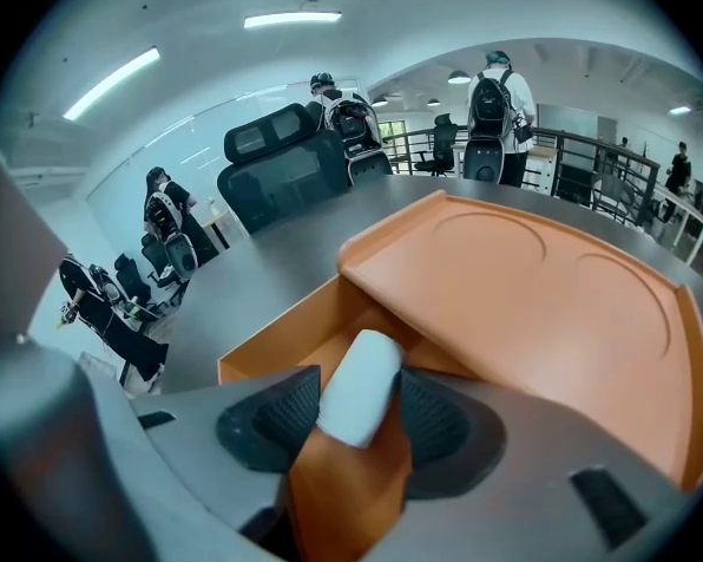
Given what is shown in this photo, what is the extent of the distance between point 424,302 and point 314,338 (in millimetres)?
104

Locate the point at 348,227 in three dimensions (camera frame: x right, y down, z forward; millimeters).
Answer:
(-6, -111, 357)

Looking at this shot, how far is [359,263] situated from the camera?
0.430ft

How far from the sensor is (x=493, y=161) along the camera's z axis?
2.899 ft

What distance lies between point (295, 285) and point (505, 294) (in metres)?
0.242

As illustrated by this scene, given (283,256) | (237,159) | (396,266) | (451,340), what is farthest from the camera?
(237,159)

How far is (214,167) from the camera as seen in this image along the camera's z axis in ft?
7.011

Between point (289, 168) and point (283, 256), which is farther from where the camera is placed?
point (289, 168)

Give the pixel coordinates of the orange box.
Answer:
(531, 293)

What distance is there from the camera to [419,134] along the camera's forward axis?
2632 millimetres

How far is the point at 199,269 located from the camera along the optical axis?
1.530 ft

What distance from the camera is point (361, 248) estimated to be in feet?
0.450

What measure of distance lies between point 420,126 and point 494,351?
17.929ft

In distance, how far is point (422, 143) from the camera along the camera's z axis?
8.862ft

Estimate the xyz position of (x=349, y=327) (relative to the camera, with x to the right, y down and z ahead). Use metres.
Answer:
(-0.002, 0.045, 0.167)

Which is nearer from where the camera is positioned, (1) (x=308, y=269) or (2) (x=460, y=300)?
(2) (x=460, y=300)

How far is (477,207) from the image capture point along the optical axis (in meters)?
0.141

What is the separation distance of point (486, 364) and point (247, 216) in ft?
2.584
